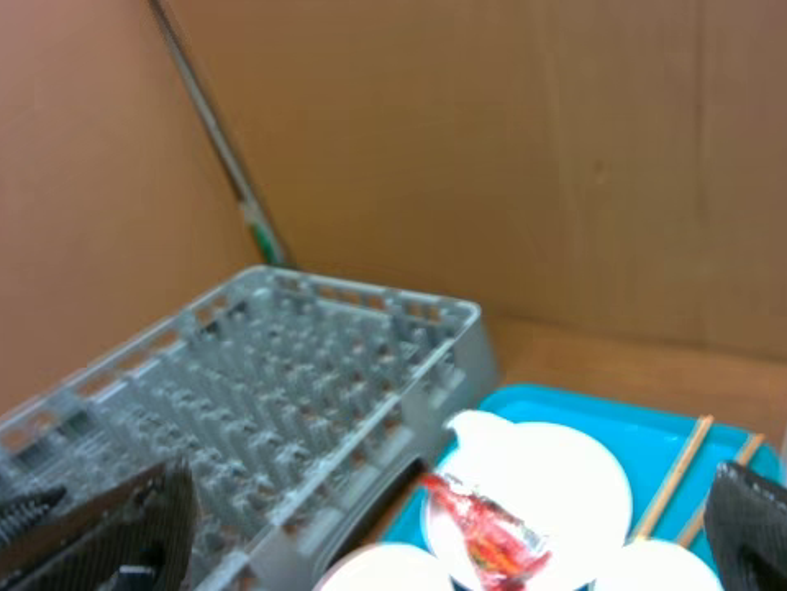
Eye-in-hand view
<question>Should the TCP slide left or right to align with the white plate located at x=386, y=567?</question>
<answer>Left.</answer>
<question>Right or left: which way to slide the gripper toward the chopstick located at x=689, y=527?</question>
<answer>Right.</answer>
<question>I'd like the distance from the camera to the white plate located at x=386, y=567. (in centimeters) Don't use digits.</question>
<answer>Forty-four centimetres.</answer>
<question>After going 10 centimetres forward, am I still short of the chopstick located at x=689, y=527?</question>
<answer>Yes.</answer>
